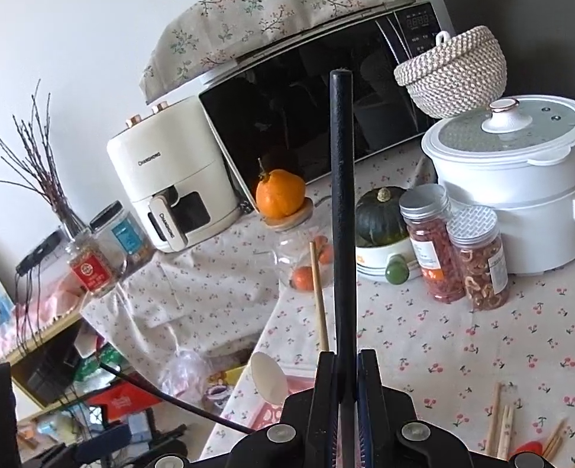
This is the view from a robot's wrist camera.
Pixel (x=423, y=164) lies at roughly 693mm from the camera.
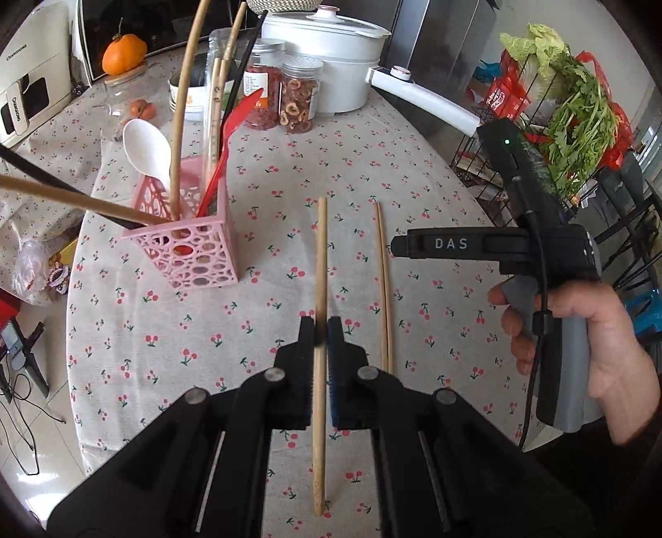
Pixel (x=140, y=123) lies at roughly 133mm from the camera.
